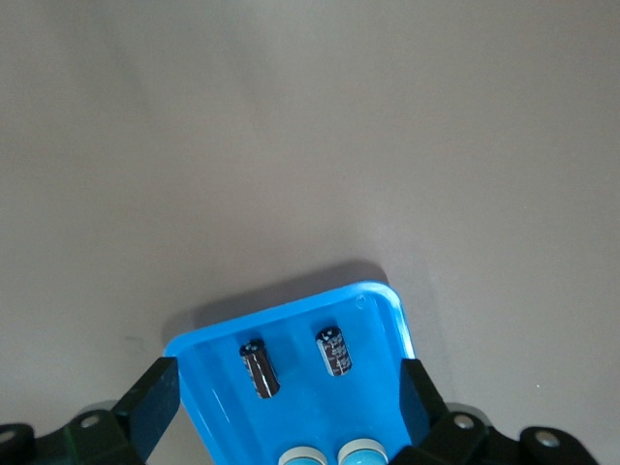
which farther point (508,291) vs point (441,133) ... point (508,291)
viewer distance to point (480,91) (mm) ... 358
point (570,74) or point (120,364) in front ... point (570,74)
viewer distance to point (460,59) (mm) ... 349
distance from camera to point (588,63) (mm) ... 354
